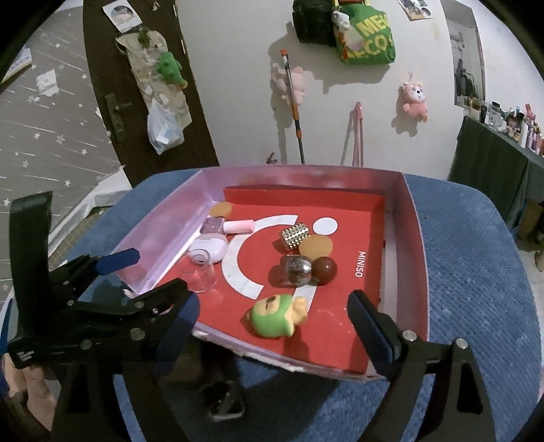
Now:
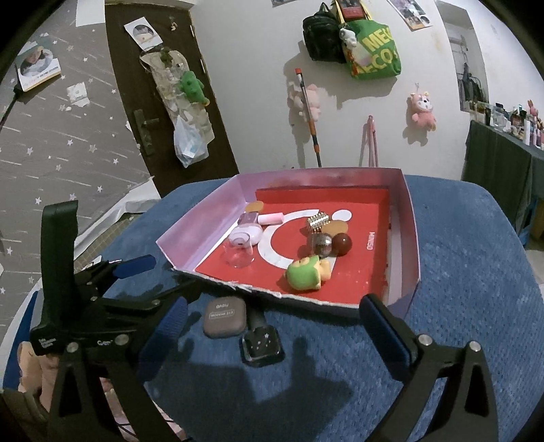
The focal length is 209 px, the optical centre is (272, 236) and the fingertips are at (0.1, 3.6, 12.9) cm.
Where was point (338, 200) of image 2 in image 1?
[321, 205]
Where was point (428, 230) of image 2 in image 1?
[429, 249]
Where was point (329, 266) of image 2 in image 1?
[305, 305]
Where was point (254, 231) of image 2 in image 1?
[217, 245]
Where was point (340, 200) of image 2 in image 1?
[324, 205]
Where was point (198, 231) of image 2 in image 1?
[160, 235]
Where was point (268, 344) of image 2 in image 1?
[231, 405]
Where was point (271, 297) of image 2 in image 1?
[231, 351]
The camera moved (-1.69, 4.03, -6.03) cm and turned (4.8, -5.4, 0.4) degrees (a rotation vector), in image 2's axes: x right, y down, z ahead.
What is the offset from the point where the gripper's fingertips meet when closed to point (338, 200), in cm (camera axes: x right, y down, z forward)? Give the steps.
Match in image 1: (321, 205)
Lens distortion: small
With the camera's turn undone = (321, 205) rotated by (-4.8, 5.4, -0.4) degrees = (342, 222)
Disparity in y = 222 - 200 = 22 px
Pixels from centre = 222 - 236 = -14 px
Depth = (focal length * move down - pixels from centre * move ahead) / disparity = (209 * 4.03 - (-14) * (-6.03)) / 22 = (842.27 - 84.42) / 22 = 757.85 / 22 = 34.4 cm
Right of the camera ~ 11.4 cm
Down from the camera ~ -6.1 cm
Offset = (right, down, depth) - fingertips = (11.4, -6.1, 34.4) - (0.1, 3.6, 12.9) = (11.3, -9.7, 21.5) cm
If I closed now, would that point be between the fingertips? no
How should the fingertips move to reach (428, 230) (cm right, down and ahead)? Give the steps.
Match in image 1: (429, 249)
Lens distortion: too large to triangulate
Depth by eye ~ 24.4 cm
Right of the camera ~ 22.9 cm
Down from the camera ~ -0.9 cm
Offset = (right, down, depth) - fingertips = (22.9, -0.9, 24.4) - (0.1, 3.6, 12.9) = (22.8, -4.5, 11.5) cm
If I closed now, would that point be between the fingertips? no
